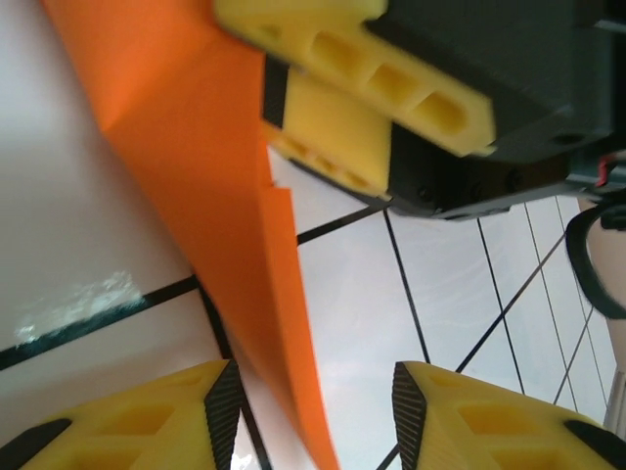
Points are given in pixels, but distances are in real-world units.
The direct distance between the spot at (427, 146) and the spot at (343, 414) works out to 0.104 m.
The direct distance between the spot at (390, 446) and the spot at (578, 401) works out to 0.295 m.
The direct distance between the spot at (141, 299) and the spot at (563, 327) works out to 0.381 m.
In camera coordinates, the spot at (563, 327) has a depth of 0.354 m.
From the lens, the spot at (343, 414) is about 0.147 m away.
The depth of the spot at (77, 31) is 0.084 m.
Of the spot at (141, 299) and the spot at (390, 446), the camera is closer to the spot at (141, 299).
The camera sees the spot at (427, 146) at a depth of 0.135 m.
